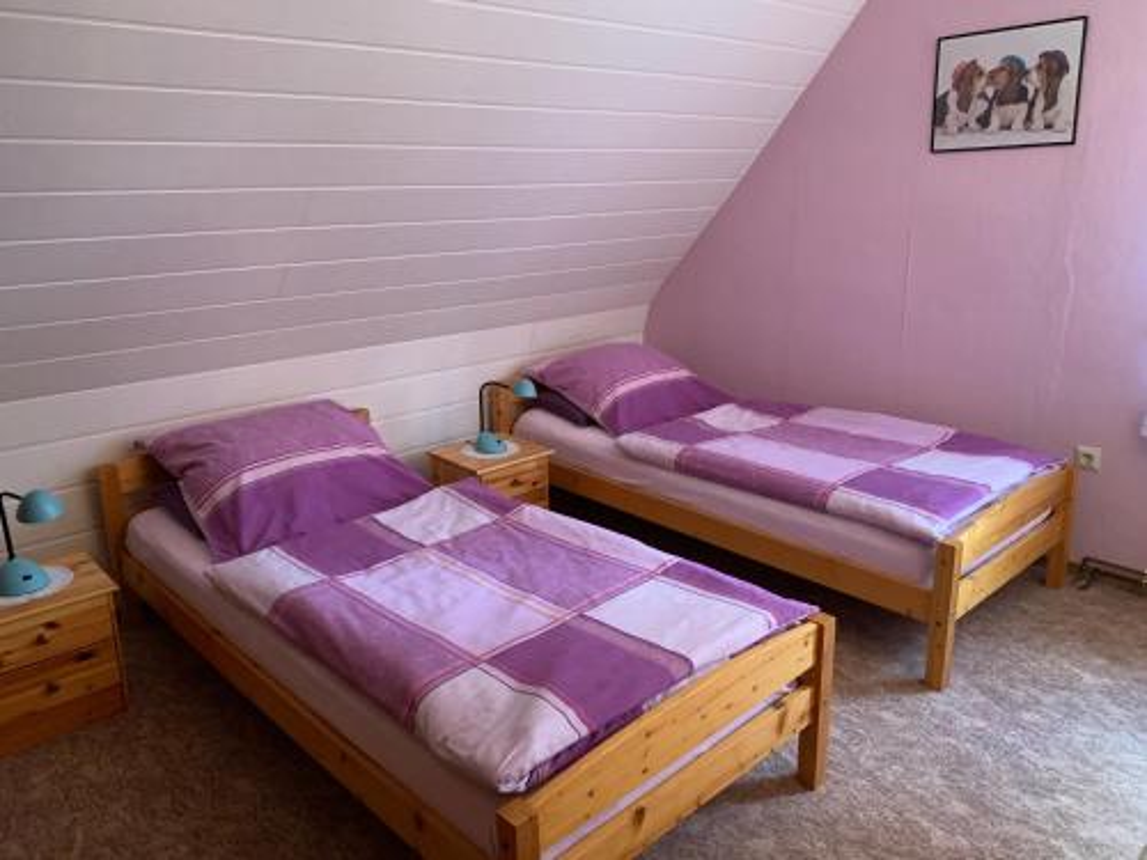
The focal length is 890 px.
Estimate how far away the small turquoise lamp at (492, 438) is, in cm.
330.7
